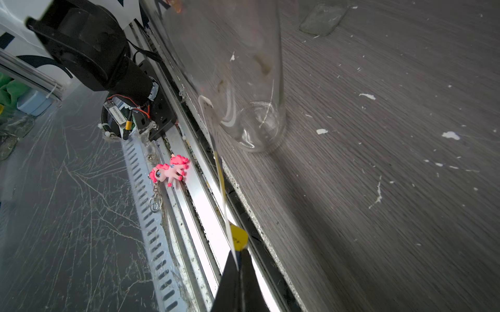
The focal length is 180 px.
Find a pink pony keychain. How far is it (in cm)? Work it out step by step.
Location: (172, 171)
Endpoints: (154, 183), (187, 159)
Span in pixels = √((187 - 154)² + (183 - 159)²) = 41 px
Real span ≈ 5.8 cm
Distance from the camera = focal length · real span / span in pixels = 180 · 5.8 / 41 = 25.5 cm
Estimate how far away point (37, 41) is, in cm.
20.8
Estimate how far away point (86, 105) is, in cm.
42.2
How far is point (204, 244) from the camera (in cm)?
21.1
